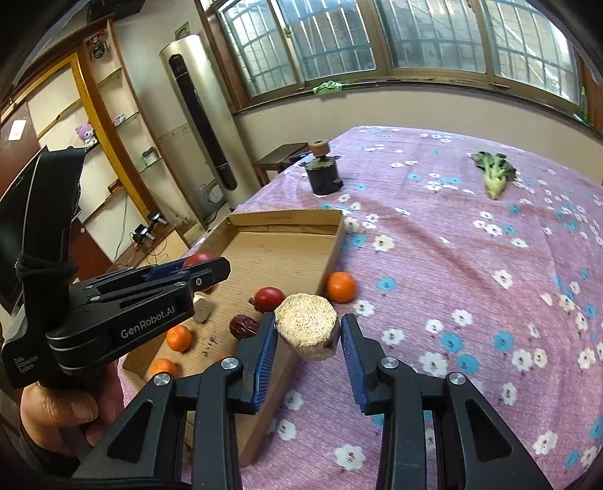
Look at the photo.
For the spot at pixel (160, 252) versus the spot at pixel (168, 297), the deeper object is the spot at pixel (160, 252).
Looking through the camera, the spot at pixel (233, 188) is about 75.3 inches away.
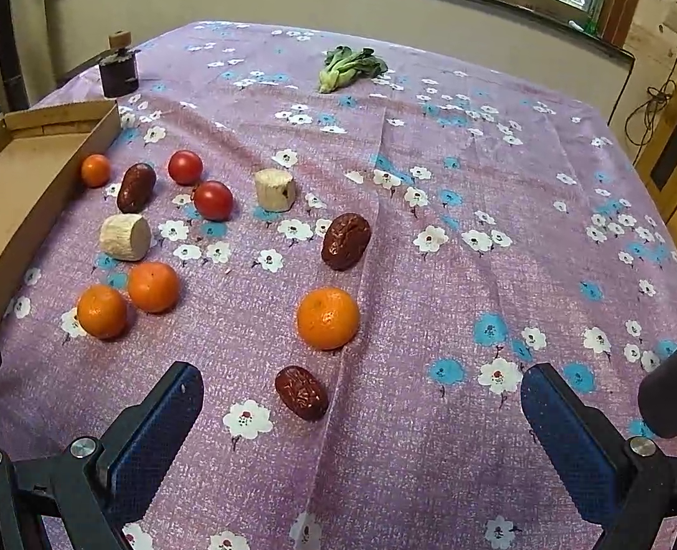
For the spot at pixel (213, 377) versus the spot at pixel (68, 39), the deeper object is the spot at pixel (68, 39).
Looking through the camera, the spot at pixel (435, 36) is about 44.6 inches away.
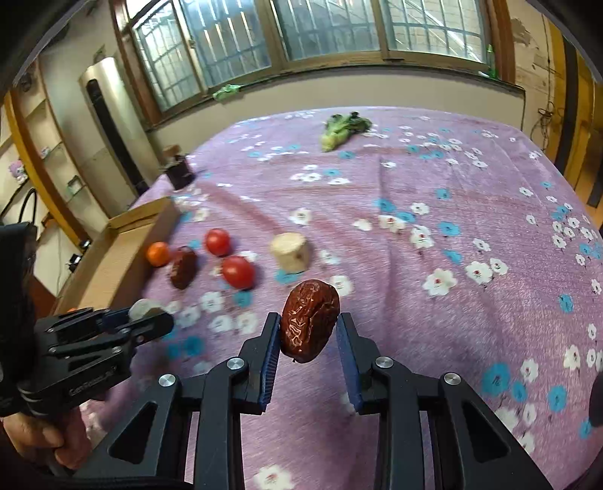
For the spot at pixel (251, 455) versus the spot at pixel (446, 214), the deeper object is the spot at pixel (446, 214).
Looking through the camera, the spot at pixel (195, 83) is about 52.1 inches away.
